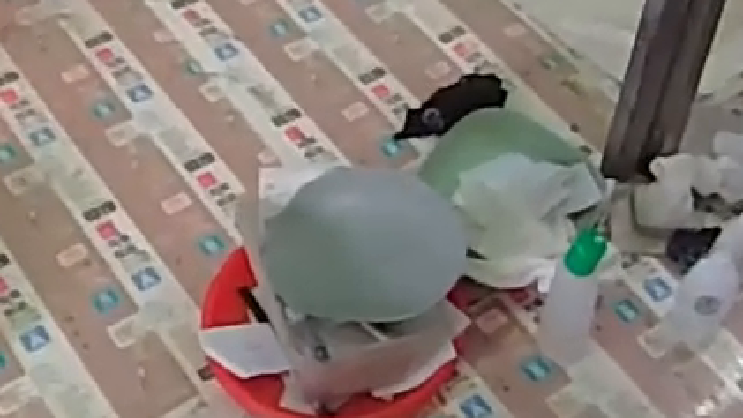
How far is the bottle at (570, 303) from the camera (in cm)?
82.2
